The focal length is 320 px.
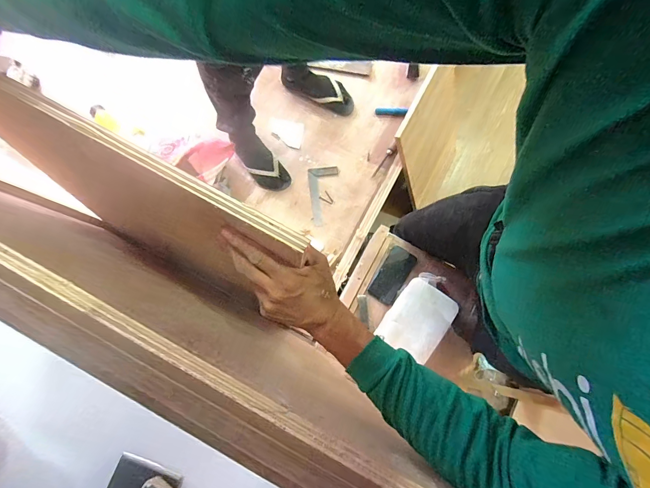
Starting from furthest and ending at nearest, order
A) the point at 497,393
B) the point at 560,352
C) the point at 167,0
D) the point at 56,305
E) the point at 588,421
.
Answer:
1. the point at 497,393
2. the point at 56,305
3. the point at 560,352
4. the point at 588,421
5. the point at 167,0

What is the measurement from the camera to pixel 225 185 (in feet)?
3.56

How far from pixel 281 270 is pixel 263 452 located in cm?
17.6

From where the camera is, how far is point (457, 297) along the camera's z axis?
867 mm

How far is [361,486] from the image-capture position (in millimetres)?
293

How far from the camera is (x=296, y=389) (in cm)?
40.1

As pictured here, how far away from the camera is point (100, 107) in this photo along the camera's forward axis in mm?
1109

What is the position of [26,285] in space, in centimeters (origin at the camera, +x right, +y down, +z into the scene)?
(-29.8, 4.1, 32.0)

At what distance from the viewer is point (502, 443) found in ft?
1.11

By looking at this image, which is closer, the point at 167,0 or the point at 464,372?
the point at 167,0

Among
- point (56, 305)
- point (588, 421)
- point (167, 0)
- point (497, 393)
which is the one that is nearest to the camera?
point (167, 0)

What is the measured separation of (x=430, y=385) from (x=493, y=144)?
148.9cm

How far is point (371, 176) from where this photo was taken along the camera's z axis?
1125mm

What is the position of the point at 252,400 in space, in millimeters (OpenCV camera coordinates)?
(-71, 152, 313)

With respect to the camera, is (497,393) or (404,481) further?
(497,393)

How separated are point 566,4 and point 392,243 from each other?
0.79 metres

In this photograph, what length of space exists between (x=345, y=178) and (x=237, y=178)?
37.3 centimetres

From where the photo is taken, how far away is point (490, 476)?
12.56 inches

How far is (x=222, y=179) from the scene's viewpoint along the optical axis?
108.6cm

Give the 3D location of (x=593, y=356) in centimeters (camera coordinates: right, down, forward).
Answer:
(20.3, 8.4, 24.2)

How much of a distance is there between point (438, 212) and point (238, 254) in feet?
1.78

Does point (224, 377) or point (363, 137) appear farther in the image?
point (363, 137)

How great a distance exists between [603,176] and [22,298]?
1.499ft
